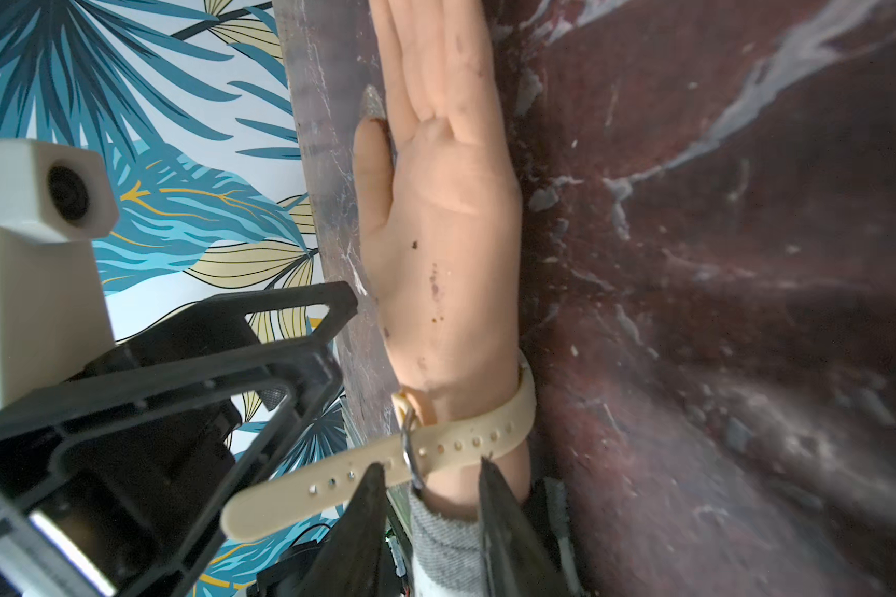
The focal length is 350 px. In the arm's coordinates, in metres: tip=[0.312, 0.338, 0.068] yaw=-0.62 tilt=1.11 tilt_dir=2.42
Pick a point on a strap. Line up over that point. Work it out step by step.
Strap: at (304, 492)
Where the gripper would land: (580, 412)
Offset right in the image ≈ -0.018 m
Offset up in the image ≈ -0.007 m
Image right, in the arm's axes = (cos(yaw), sin(yaw)) = (cos(-0.62), sin(-0.62)) = (0.814, -0.581)
Image up, in the arm's axes = (-sin(yaw), cos(yaw)) = (0.581, 0.814)
Move = offset right * image right + offset up * image up = -0.018 * (0.814, -0.581) + (-0.007) * (0.581, 0.814) = (-0.019, 0.005) m
New position = tip + move = (0.312, 0.338) + (-0.019, 0.005) = (0.293, 0.343) m
Distance to move = sqrt((-0.019)^2 + 0.005^2) = 0.01965 m
Already lined up (within 0.02 m)? 0.01965 < 0.02, so yes
